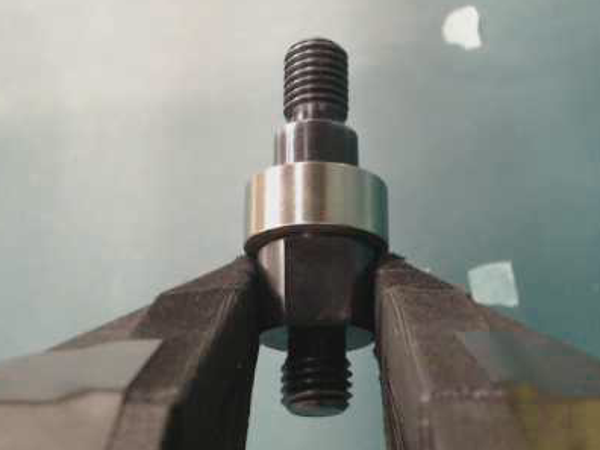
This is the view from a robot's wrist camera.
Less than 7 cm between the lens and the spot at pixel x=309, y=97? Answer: no
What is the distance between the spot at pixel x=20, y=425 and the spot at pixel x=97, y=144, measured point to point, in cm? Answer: 20.0 cm
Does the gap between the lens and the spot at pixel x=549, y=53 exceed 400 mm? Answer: no
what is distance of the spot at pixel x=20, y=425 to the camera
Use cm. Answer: 7.6 cm
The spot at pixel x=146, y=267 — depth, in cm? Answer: 25.3 cm
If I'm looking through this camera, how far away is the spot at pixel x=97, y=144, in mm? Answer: 269 mm
